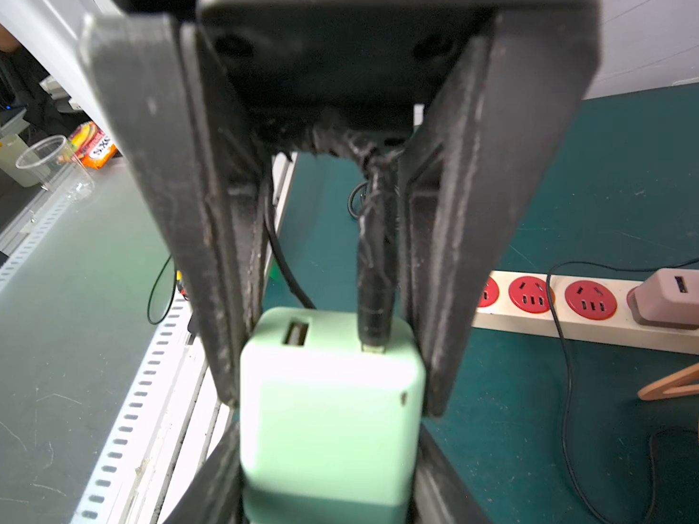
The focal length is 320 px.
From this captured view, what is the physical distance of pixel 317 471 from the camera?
7.5 cm

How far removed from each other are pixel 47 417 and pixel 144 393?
0.118 metres

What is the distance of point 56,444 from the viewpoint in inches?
12.16

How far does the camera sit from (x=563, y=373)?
0.309m

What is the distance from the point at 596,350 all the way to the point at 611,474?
96 mm

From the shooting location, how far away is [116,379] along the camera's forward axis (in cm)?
34.8

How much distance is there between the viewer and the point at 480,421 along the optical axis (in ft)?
0.956

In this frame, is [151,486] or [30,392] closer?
[151,486]

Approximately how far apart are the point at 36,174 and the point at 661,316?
3.136ft

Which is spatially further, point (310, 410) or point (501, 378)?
point (501, 378)

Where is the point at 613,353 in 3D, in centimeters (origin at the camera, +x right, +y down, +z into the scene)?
(23.4, 7.7, 31.5)

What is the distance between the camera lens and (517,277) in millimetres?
338

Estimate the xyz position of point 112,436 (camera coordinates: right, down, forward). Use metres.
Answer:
(-0.247, 0.169, 0.309)

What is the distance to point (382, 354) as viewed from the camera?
74mm

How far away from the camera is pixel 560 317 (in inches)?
12.13

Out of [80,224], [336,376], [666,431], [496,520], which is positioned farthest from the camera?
[80,224]

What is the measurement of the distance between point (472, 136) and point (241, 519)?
3.75 inches
